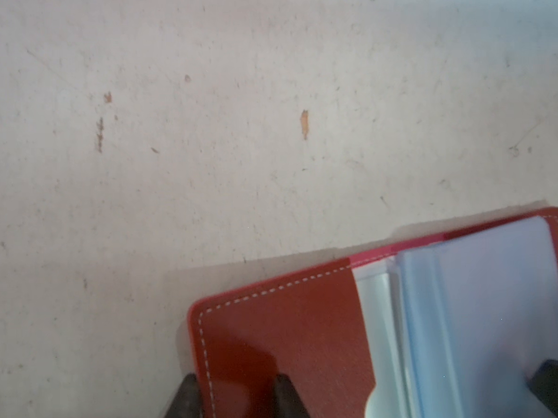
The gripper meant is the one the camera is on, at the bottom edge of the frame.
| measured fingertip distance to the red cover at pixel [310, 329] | 3.1 centimeters |
